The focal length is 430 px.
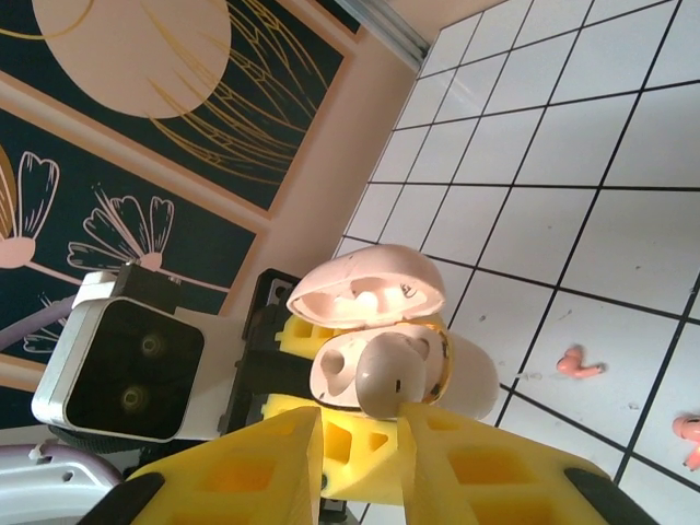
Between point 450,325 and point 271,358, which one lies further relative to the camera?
point 450,325

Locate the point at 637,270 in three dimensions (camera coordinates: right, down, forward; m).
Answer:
(0.226, 0.003, 0.336)

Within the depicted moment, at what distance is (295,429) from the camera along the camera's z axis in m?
0.077

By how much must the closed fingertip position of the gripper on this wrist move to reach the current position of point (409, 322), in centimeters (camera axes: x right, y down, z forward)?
(1.4, -2.0, 2.2)

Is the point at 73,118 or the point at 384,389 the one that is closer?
the point at 384,389

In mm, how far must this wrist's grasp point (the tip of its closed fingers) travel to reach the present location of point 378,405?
8

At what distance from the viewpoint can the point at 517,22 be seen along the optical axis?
584 millimetres

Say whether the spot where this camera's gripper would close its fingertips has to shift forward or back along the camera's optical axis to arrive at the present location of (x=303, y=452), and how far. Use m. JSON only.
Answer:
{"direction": "back", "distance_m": 0.024}

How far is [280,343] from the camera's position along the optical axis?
0.522 feet

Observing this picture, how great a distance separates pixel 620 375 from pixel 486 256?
18.2 centimetres

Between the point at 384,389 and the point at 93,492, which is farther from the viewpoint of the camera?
the point at 93,492

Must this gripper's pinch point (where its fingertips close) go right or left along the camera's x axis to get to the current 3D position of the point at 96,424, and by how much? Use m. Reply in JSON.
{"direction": "left", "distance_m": 0.079}

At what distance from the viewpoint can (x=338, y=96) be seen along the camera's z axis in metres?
0.770

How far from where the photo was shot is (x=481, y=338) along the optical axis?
16.81 inches

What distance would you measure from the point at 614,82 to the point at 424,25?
0.439 meters

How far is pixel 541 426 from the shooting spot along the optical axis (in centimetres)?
34.6

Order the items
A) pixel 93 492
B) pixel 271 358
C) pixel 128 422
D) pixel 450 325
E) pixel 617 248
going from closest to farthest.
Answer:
1. pixel 128 422
2. pixel 271 358
3. pixel 93 492
4. pixel 617 248
5. pixel 450 325

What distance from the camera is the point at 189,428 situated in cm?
15.8

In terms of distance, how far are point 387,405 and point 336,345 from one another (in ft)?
0.113

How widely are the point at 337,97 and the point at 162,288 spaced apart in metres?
0.679

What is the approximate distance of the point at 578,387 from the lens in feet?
1.101

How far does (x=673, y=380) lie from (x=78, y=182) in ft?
2.331

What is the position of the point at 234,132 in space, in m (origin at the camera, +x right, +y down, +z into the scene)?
(-0.186, -0.217, 0.697)

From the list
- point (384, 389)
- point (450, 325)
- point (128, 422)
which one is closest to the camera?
point (384, 389)

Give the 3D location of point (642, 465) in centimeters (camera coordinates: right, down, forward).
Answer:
(19.5, 13.2, 28.4)

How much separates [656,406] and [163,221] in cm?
64.7

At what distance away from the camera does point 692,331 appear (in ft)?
0.957
